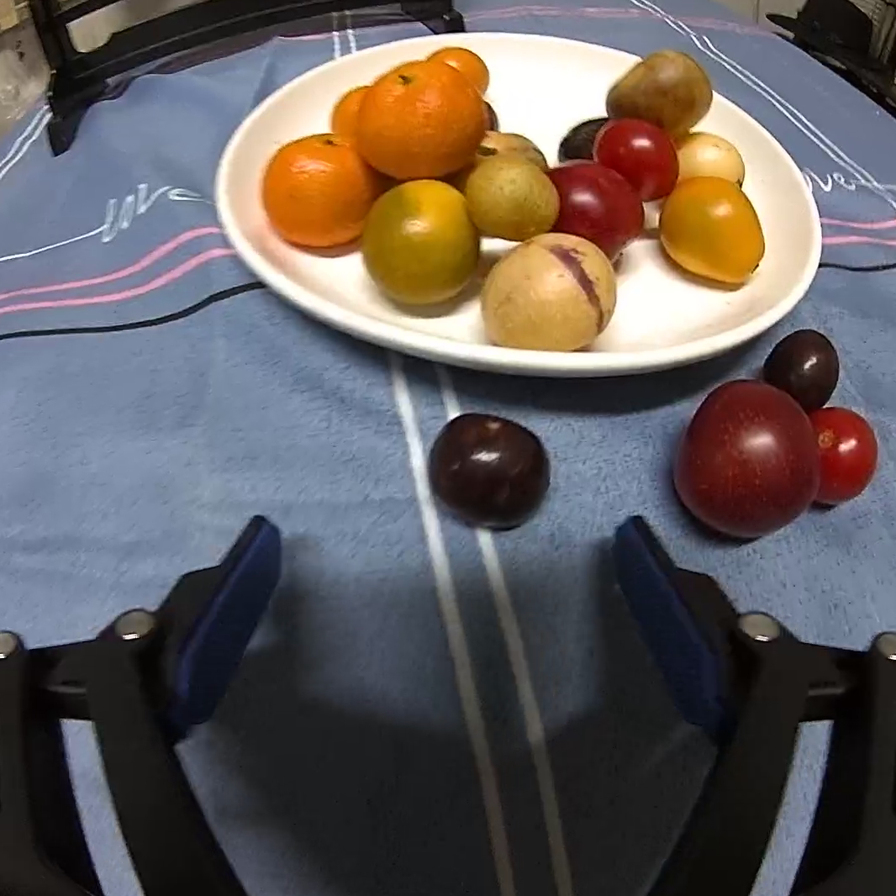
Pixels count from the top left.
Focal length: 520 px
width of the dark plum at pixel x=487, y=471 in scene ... 1.2 inches
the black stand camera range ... 13.1 inches
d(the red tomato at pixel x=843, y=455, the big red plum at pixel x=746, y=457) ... 1.6 inches
